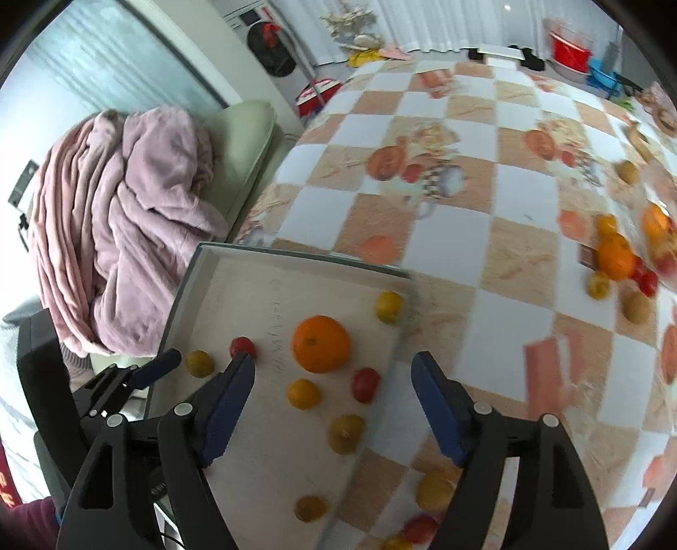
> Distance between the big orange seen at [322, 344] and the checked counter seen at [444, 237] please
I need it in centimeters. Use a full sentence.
The segment joining the big orange seen at [322, 344] and the checked counter seen at [444, 237] has a length of 12.2cm.
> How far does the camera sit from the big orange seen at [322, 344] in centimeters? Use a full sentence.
The distance from the camera to the big orange seen at [322, 344] comes out to 15.7cm.
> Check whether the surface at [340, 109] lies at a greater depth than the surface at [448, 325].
Yes.
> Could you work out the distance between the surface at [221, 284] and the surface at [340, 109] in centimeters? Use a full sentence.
Measured point to point, the surface at [221, 284] and the surface at [340, 109] are 27.5cm apart.
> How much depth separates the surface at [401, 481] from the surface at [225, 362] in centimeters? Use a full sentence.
Compared with the surface at [401, 481], the surface at [225, 362] is farther from the lens by 7.9cm.
